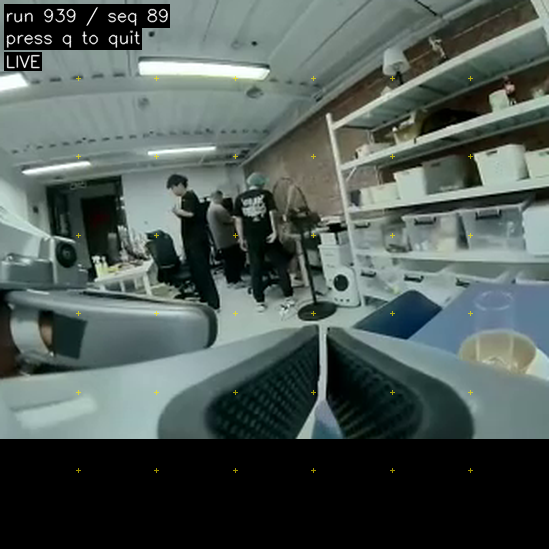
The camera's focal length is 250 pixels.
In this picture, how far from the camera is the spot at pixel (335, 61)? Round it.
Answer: 273 cm
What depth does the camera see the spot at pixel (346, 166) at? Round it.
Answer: 222 cm
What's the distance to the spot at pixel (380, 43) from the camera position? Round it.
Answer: 231 cm
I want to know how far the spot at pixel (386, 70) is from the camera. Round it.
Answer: 162 cm
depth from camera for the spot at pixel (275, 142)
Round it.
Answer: 475 cm
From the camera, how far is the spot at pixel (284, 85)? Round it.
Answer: 316 cm
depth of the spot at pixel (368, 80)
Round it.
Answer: 248 cm
